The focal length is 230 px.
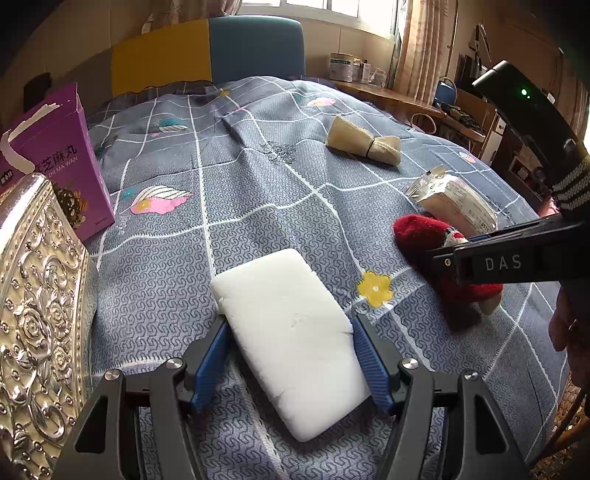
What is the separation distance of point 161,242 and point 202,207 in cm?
5.0

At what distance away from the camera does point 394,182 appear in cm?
24.3

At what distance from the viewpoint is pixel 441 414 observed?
8.4cm

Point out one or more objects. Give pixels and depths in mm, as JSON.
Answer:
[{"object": "white sponge", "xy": [288, 332], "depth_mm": 104}, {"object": "bed quilt", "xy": [258, 192], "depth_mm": 205}]

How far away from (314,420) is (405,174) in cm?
29.7

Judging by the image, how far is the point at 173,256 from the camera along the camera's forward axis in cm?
15.0

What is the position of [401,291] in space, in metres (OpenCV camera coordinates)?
(0.078, 0.024, 0.144)

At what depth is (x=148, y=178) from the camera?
221 millimetres

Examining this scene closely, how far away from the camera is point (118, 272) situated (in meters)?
0.137

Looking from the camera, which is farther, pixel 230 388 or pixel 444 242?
pixel 444 242

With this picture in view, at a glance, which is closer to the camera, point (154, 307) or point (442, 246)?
point (154, 307)

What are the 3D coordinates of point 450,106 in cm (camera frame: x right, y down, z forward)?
(117.6, -110.2, 106.1)

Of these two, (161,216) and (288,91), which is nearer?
(161,216)

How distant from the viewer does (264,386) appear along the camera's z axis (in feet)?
0.296

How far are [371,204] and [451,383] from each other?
180 mm

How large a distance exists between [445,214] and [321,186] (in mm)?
134

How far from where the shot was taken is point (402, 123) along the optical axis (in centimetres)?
62.5

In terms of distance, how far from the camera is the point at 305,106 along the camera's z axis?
0.378 meters
